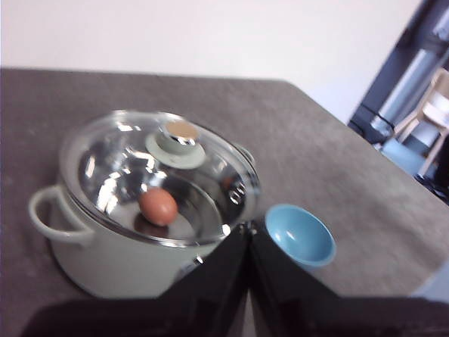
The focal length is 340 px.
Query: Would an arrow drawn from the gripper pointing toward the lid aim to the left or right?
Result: left
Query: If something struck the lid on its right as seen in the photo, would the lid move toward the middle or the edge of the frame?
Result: the edge
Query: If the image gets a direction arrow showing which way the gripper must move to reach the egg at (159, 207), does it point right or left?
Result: left
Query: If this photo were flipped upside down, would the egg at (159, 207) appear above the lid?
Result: yes
